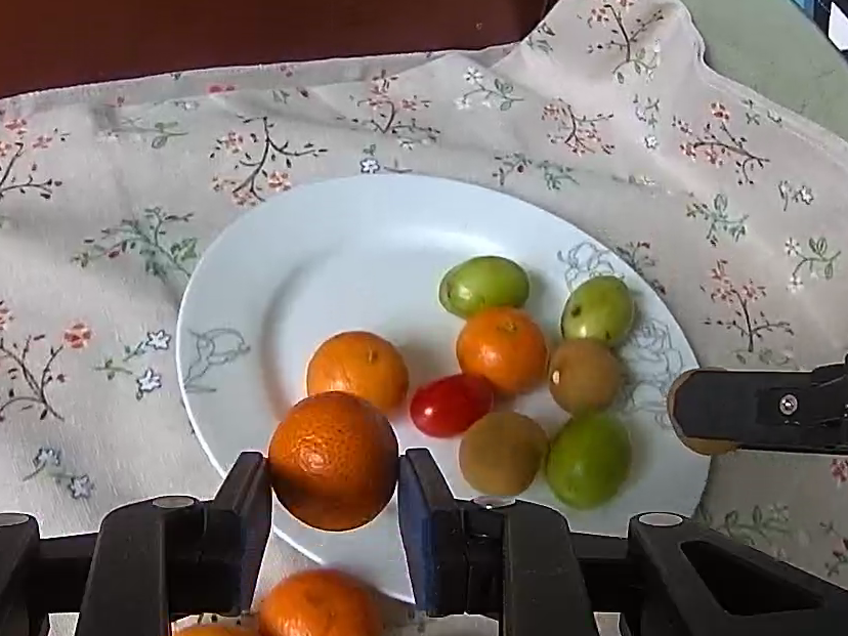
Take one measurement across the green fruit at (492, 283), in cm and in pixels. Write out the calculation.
True size ≈ 3.5 cm
Edges: (438, 293), (527, 277)
Size in pixels = sqrt((527 - 438)^2 + (293 - 277)^2) = 90 px
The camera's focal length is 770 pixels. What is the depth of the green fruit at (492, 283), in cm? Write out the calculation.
Distance from the camera = focal length * true size / size in pixels = 770 * 3.5 / 90 = 29.9 cm
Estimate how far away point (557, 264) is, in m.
0.326
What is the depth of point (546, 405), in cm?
27.3
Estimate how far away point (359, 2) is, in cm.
39.7
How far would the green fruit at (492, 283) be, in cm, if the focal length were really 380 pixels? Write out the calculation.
Distance from the camera = focal length * true size / size in pixels = 380 * 3.5 / 90 = 14.8 cm
